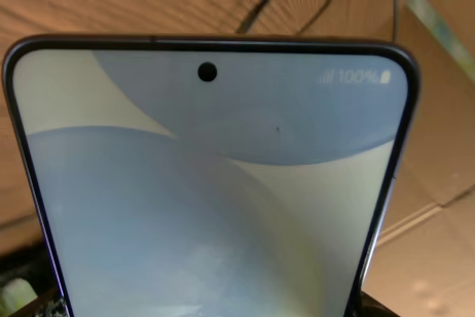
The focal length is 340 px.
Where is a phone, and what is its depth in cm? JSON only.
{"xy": [211, 144], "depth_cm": 6.6}
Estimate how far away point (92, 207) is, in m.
0.073
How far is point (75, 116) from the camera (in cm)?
6.5
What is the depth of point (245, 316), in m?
0.087
